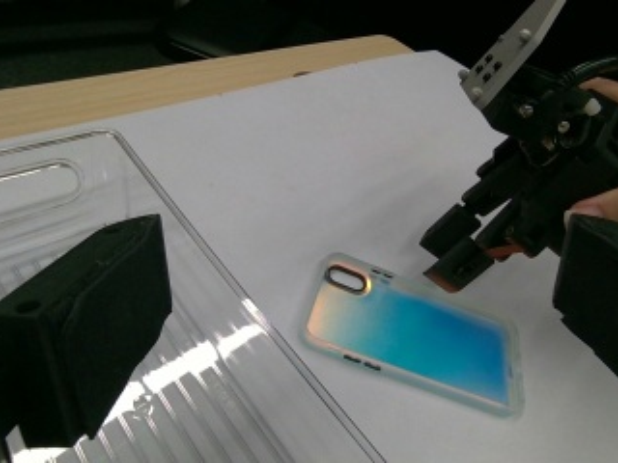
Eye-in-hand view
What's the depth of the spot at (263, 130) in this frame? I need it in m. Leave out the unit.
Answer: 0.395
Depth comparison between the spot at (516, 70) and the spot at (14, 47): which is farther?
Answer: spot at (14, 47)
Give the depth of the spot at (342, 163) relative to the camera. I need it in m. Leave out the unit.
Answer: 0.387
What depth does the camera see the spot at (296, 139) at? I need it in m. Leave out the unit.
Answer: 0.396
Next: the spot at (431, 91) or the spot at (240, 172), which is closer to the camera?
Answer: spot at (240, 172)
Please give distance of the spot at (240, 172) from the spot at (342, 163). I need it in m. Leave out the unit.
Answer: 0.098
